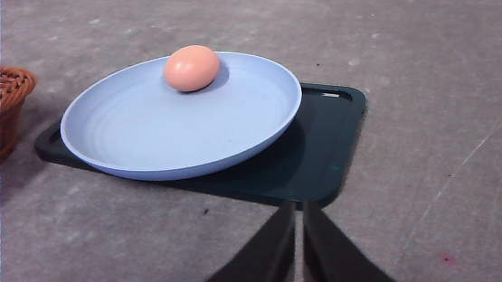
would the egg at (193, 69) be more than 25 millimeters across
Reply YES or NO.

YES

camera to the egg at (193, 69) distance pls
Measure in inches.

approximately 15.4 inches

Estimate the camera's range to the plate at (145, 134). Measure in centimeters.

approximately 35.2 centimeters

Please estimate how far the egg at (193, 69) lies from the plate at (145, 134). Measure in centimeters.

approximately 7.9 centimeters

